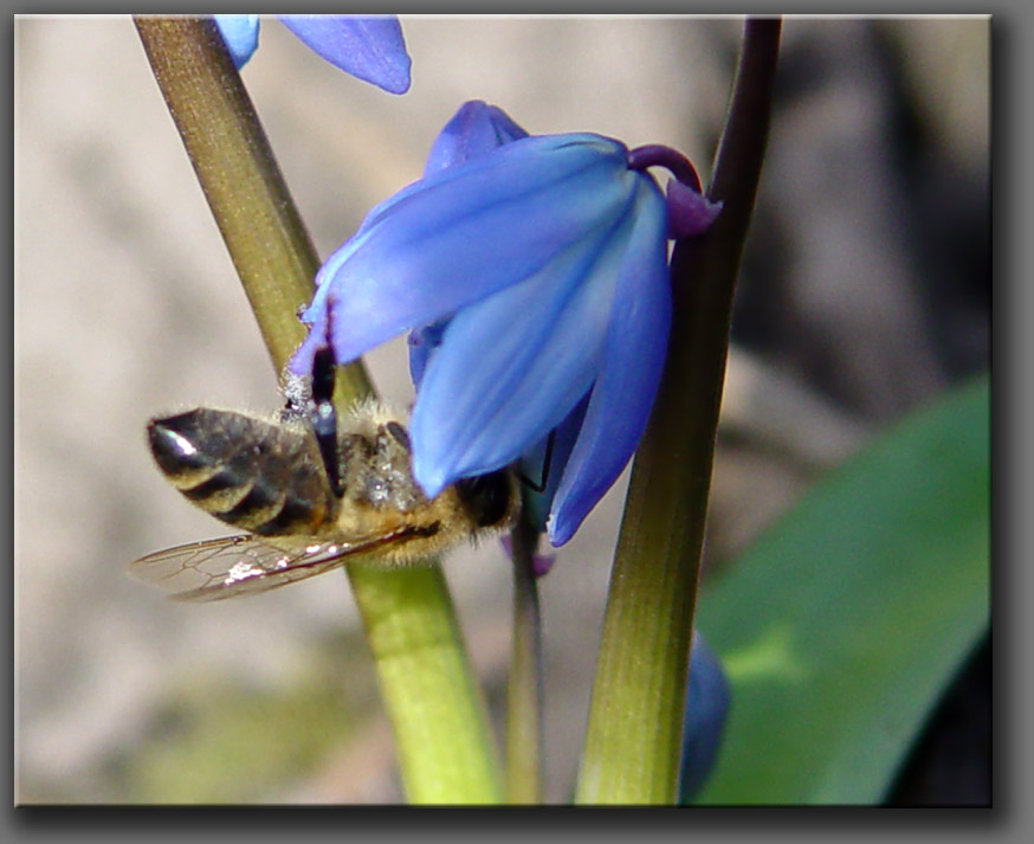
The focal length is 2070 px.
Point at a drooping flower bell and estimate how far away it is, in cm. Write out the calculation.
Pixel: (516, 304)
Edge pixels: (523, 130), (551, 539)
Apparent span = √((551 - 523)² + (539 - 130)²) = 410 px
Real span ≈ 1.3 cm
Depth = focal length · real span / apparent span = 2070 · 1.3 / 410 = 6.6 cm
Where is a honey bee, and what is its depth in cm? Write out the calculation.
Pixel: (307, 497)
Edge pixels: (175, 487), (516, 494)
Apparent span = √((516 - 175)² + (494 - 487)²) = 341 px
Real span ≈ 1.2 cm
Depth = focal length · real span / apparent span = 2070 · 1.2 / 341 = 7.3 cm
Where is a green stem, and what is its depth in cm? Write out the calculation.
Pixel: (278, 296)
Edge pixels: (178, 18), (473, 799)
Apparent span = √((473 - 178)² + (799 - 18)²) = 835 px
Real span ≈ 3.1 cm
Depth = focal length · real span / apparent span = 2070 · 3.1 / 835 = 7.7 cm
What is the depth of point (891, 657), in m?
0.11
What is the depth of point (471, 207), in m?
0.07
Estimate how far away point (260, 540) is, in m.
0.07
